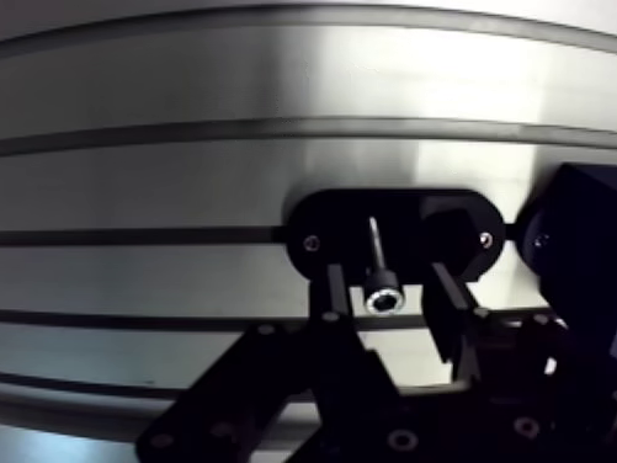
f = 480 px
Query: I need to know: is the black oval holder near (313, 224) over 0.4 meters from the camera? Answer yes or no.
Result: No
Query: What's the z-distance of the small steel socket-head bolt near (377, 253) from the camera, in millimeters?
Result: Depth: 191 millimeters.
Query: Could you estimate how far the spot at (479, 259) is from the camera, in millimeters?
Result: The spot at (479, 259) sits about 212 millimeters away.
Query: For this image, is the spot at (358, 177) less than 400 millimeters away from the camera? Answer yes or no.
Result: Yes
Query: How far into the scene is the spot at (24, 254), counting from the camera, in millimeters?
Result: 221 millimeters or so.
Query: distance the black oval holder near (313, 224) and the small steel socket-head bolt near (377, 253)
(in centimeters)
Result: That's roughly 3.4 centimeters.
